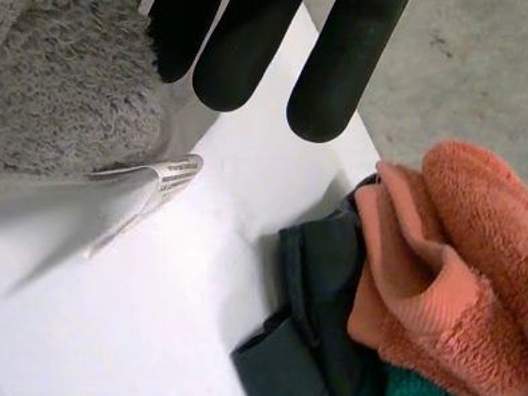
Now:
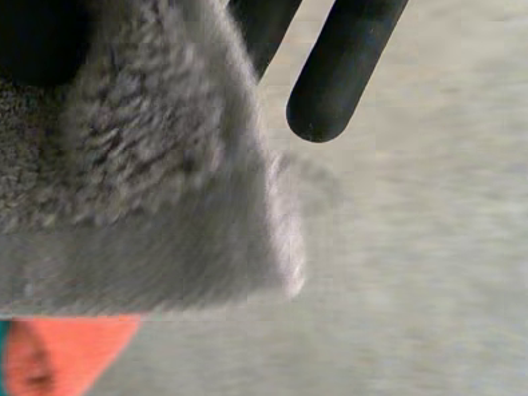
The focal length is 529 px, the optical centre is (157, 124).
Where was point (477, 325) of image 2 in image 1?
out of view
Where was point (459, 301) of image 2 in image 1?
out of view
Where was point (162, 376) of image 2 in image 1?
out of view
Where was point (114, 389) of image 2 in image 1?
out of view
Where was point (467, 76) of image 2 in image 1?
out of view
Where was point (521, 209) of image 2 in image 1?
out of view
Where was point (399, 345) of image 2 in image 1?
out of view
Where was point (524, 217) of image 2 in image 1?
out of view
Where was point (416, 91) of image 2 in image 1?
out of view
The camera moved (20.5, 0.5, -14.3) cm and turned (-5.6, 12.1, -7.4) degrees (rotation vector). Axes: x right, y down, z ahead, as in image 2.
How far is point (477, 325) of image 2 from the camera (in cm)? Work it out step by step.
In image 1: out of view, so can't triangulate
Estimated depth ~ 72.7 cm
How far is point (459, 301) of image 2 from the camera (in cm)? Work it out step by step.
In image 1: out of view, so can't triangulate
Estimated depth ~ 72.3 cm
